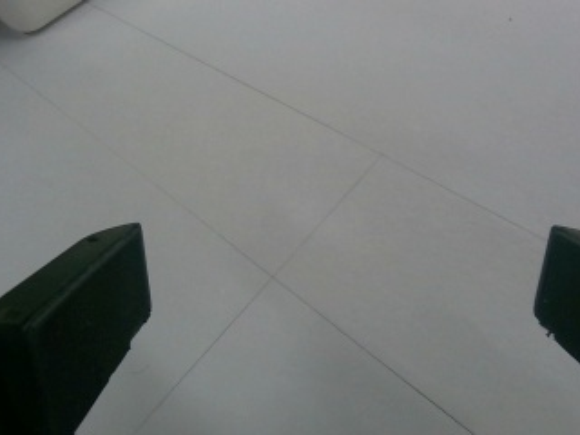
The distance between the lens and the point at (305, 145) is 9.3 inches.
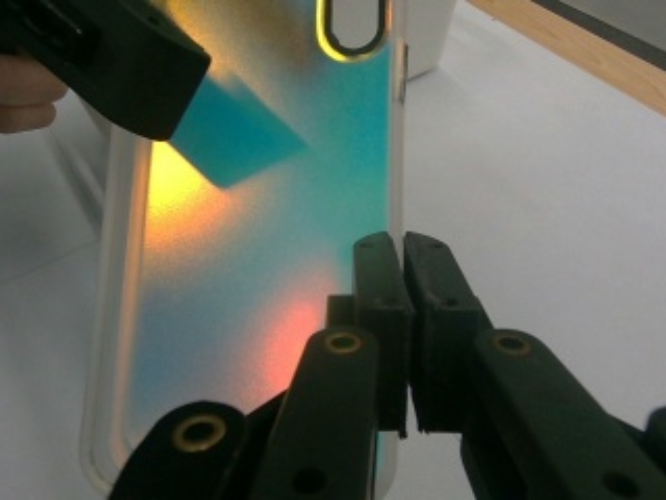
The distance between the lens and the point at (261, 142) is 4.1 inches.
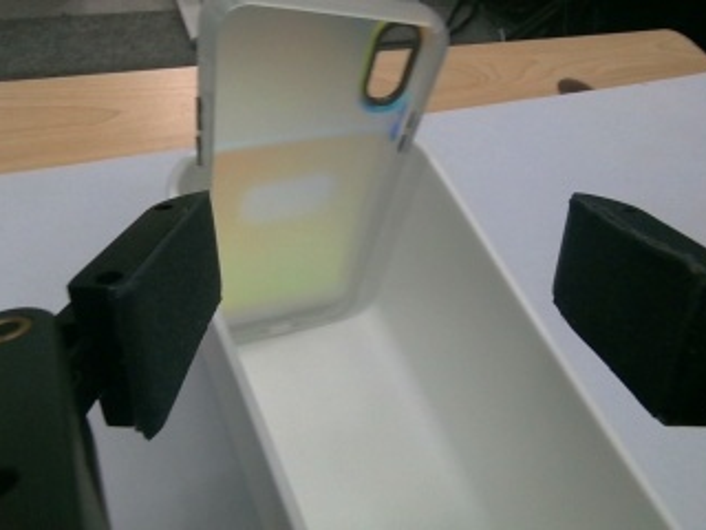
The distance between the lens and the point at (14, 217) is 9.2 inches.
